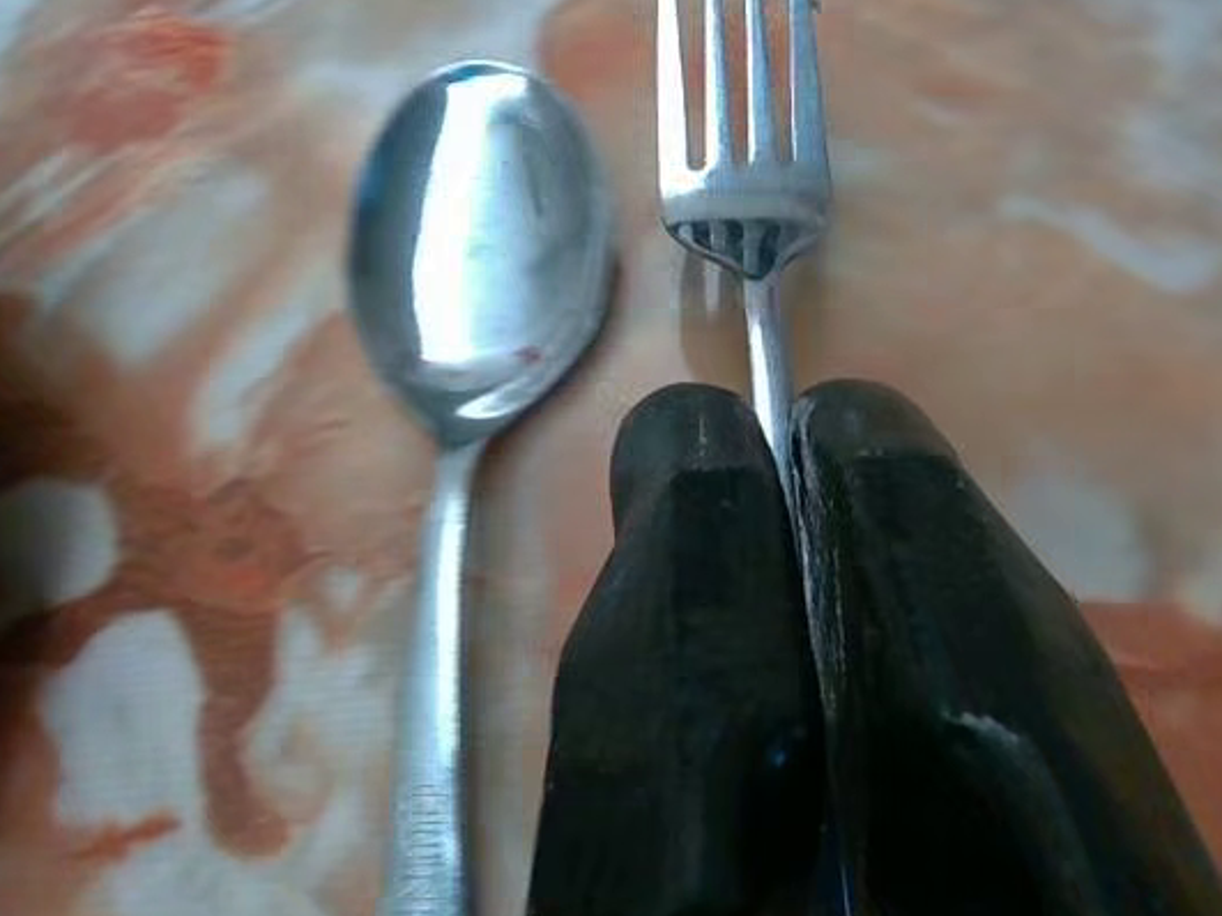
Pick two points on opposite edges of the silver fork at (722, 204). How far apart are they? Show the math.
Actual size ≈ 2.6 cm
Endpoints: (664, 206), (830, 202)
Size in pixels = sqrt((830 - 664)^2 + (206 - 202)^2) = 166 px
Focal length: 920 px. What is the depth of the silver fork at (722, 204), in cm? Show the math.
Depth = focal length * actual size / size in pixels = 920 * 2.6 / 166 = 14.4 cm
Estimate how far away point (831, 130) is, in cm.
15.8
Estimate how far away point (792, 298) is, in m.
0.142
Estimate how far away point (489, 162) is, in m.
0.138
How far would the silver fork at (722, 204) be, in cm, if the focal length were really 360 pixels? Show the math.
Depth = focal length * actual size / size in pixels = 360 * 2.6 / 166 = 5.6 cm
